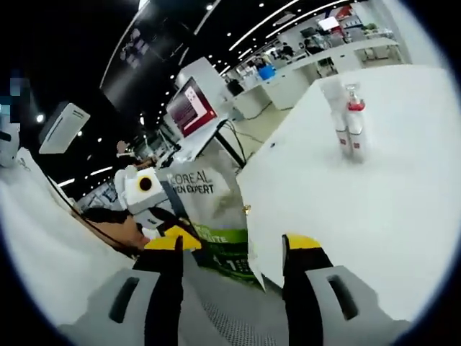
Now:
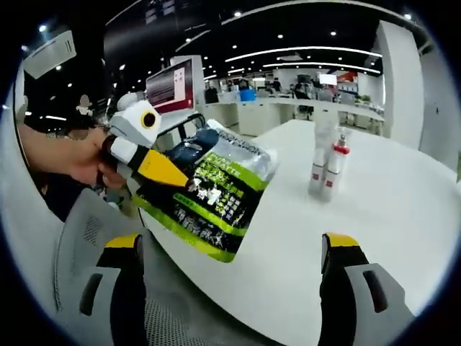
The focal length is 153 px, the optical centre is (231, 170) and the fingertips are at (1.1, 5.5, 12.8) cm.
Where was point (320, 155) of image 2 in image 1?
[339, 119]
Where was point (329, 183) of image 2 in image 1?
[356, 145]
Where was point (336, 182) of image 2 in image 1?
[363, 141]
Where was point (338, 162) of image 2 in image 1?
[357, 121]
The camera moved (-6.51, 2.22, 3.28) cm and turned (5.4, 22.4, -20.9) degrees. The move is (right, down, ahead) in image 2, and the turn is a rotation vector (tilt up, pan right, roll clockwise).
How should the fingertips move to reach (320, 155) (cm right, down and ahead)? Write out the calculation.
In image 1: (339, 119)
Lens distortion: too large to triangulate
Estimated depth ≈ 29.8 cm
Right of the camera ≈ 19.8 cm
Down from the camera ≈ -3.3 cm
Offset = (right, down, depth) - fingertips = (19.8, -3.3, 29.8) - (1.1, 5.5, 12.8) = (18.7, -8.8, 17.0) cm
Would closing now pinch that exact spot? no
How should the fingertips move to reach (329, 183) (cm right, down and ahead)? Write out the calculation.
In image 1: (356, 145)
Lens distortion: too large to triangulate
Estimated depth ≈ 28.7 cm
Right of the camera ≈ 21.5 cm
Down from the camera ≈ 2.9 cm
Offset = (right, down, depth) - fingertips = (21.5, 2.9, 28.7) - (1.1, 5.5, 12.8) = (20.4, -2.6, 15.9) cm
Would closing now pinch that exact spot? no
